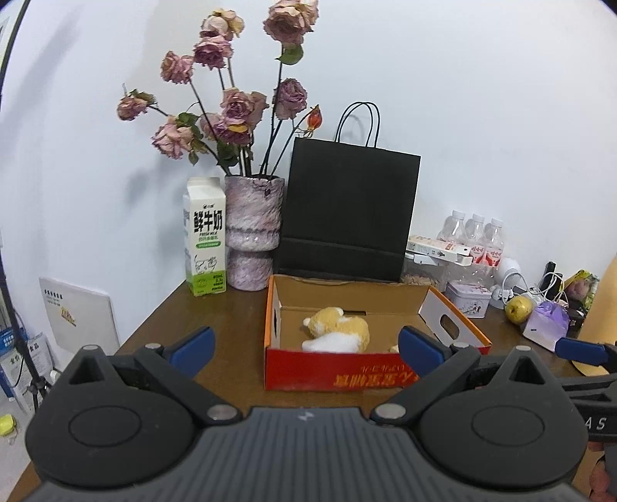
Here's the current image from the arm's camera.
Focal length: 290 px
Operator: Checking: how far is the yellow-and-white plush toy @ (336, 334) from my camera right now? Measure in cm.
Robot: 39.6 centimetres
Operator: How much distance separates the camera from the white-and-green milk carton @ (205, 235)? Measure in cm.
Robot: 53.3 centimetres
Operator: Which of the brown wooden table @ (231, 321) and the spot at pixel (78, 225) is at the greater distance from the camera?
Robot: the spot at pixel (78, 225)
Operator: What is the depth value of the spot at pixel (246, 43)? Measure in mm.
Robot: 547 millimetres
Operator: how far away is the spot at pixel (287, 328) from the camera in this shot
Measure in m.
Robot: 0.491 metres
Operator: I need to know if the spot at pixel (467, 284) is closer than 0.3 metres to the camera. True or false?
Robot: false
